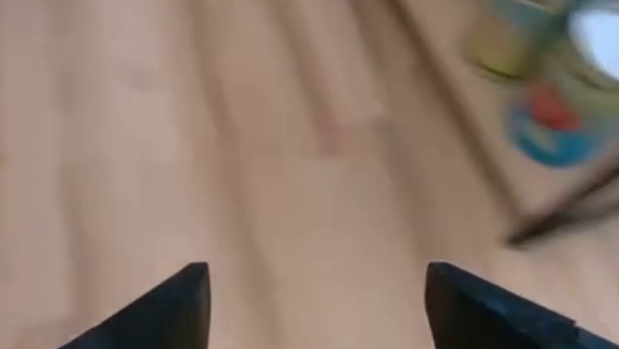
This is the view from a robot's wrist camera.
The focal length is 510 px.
How far is the point at (338, 238) from where the picture was taken?
38.8 cm
camera to the point at (188, 41) distance pls
45.8 cm
Check: the point at (254, 89) nearer than 70 cm to camera? Reply YES or NO.
YES
Quick one: depth of the point at (305, 172)?
41.0 cm
distance from camera to the point at (64, 282)?
35.4 cm
Tell me whether the point at (613, 28) is closer to the camera than the point at (277, 161). Reply YES or NO.
YES
Next, the distance between the point at (613, 28) and the point at (254, 89).
26.2 cm
How far is the point at (64, 282) from the point at (305, 172)?
20.0 cm
